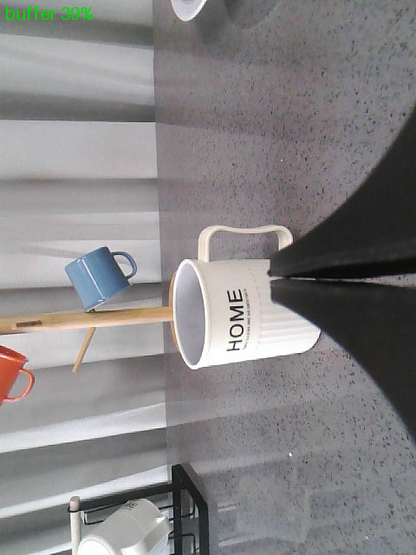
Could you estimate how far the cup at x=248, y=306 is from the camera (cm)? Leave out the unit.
29.9

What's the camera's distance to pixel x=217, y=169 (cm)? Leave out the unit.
50.4

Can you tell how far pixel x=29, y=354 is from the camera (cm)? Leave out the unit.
69.3

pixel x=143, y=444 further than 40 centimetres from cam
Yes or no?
Yes

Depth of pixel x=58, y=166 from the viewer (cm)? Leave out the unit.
69.4

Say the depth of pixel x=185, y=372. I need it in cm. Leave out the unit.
66.1

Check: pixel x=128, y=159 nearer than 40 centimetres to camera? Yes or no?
No

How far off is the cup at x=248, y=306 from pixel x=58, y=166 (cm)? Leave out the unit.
51.5

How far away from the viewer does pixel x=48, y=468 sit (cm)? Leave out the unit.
74.4

